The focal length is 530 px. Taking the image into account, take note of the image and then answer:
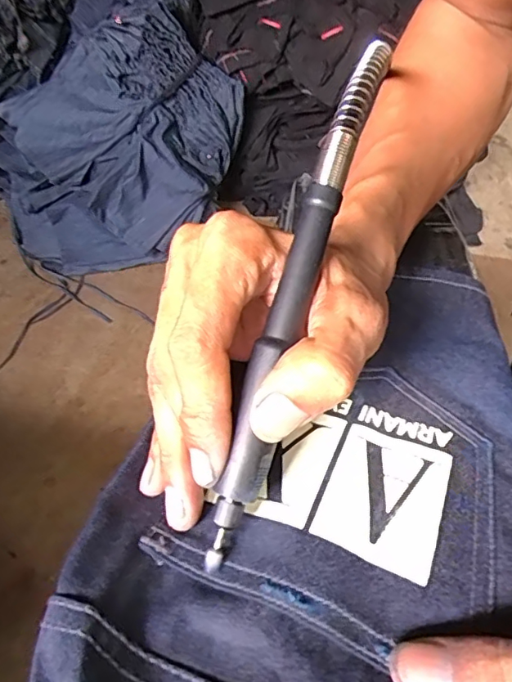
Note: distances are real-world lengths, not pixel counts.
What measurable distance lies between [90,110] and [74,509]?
4.340 feet

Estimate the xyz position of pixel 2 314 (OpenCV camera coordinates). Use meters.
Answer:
(-0.817, -0.086, 1.691)

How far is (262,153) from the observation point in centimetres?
204.1

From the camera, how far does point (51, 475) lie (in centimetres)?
128.0

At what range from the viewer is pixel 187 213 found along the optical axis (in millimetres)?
1791

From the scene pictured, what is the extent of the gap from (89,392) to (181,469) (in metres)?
1.348

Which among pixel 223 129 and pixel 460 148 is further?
pixel 223 129

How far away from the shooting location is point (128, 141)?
69.72 inches

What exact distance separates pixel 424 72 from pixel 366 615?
29.7 cm

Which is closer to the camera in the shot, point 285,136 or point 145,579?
point 145,579

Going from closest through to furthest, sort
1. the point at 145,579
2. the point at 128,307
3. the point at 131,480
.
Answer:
the point at 145,579
the point at 131,480
the point at 128,307

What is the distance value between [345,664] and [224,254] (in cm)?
14.1

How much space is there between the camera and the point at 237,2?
5.504 feet

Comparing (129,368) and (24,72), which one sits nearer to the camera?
(129,368)

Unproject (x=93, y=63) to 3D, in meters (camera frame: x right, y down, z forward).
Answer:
(-0.563, -0.963, 1.822)

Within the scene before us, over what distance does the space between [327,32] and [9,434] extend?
1.460 metres

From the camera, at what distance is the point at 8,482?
1.248m

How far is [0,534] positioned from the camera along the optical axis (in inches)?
45.96

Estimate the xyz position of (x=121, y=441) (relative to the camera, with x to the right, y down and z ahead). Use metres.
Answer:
(-0.353, 0.265, 1.377)

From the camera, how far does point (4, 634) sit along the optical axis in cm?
103.9

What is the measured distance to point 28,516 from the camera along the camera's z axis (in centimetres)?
120.9

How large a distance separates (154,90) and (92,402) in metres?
1.082

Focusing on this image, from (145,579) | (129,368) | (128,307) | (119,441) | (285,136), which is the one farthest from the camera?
(285,136)
